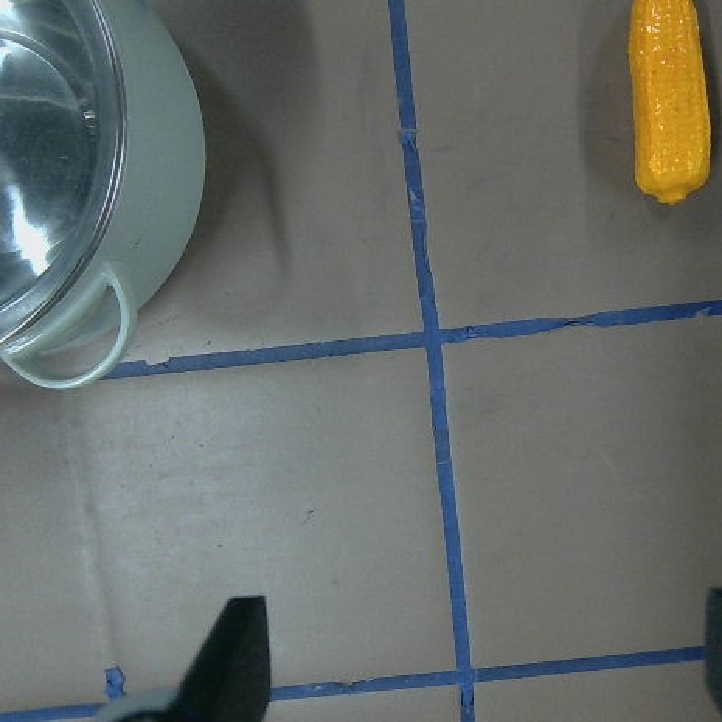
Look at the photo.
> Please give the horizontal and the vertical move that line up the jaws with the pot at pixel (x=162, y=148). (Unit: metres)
Go 0.147 metres left and 0.141 metres up.
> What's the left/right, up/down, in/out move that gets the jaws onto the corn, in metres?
0.127 metres right, 0.187 metres up and 0.271 metres forward.
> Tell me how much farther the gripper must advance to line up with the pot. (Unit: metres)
0.216 metres more.
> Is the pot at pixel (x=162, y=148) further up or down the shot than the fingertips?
In the shot, the pot at pixel (x=162, y=148) appears further up.
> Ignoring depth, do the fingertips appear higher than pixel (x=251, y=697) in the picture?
Yes.
